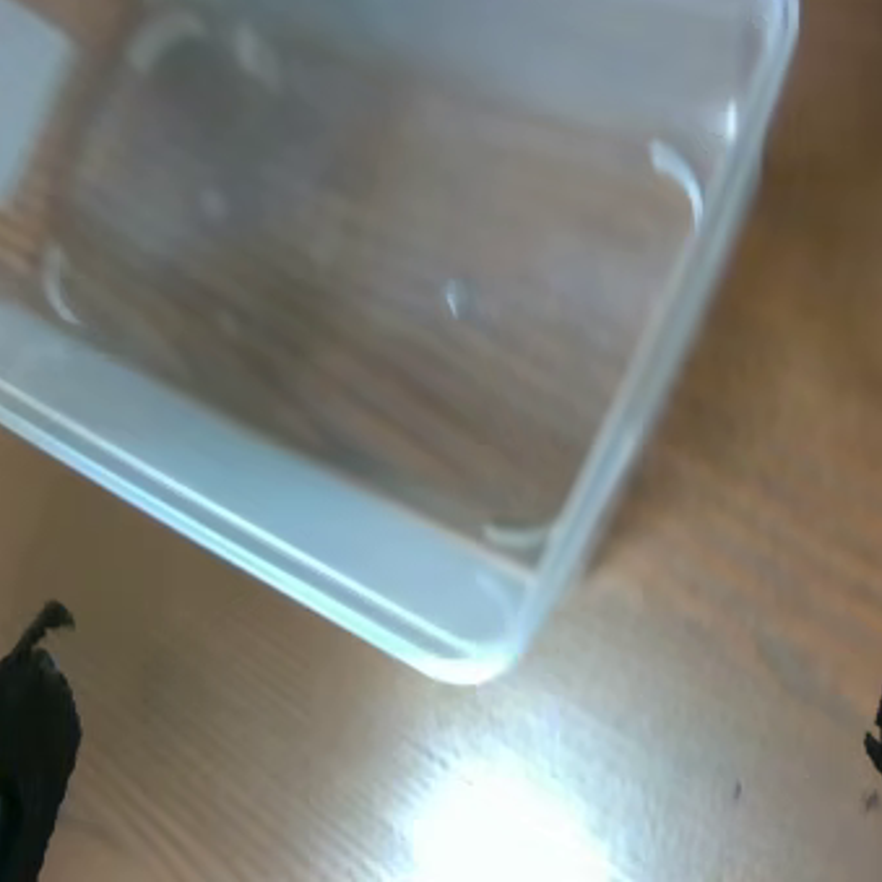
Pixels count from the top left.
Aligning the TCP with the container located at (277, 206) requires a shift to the left.
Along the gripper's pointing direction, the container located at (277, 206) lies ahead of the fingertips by 28.0 centimeters.
